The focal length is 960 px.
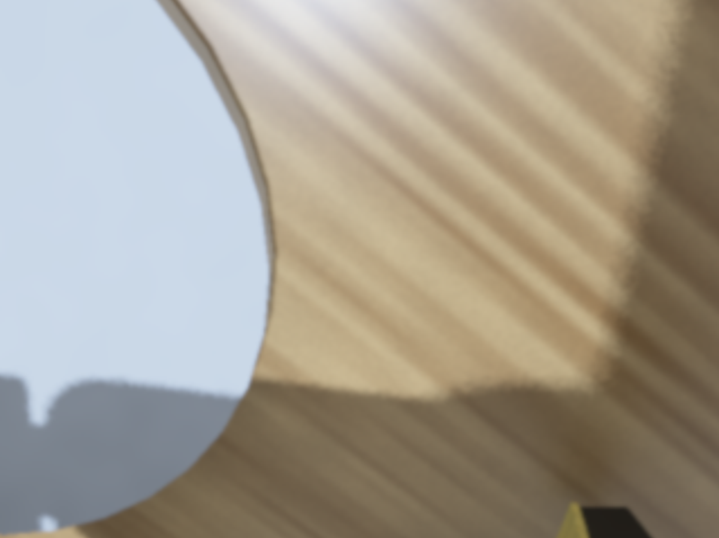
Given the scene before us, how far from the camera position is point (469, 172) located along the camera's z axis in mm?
113

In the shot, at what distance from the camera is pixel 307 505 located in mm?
141

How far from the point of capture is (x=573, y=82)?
0.107 m

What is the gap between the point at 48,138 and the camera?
0.359ft

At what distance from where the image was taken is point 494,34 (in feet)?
0.343

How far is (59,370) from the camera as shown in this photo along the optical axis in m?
0.127

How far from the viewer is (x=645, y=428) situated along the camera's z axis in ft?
0.423
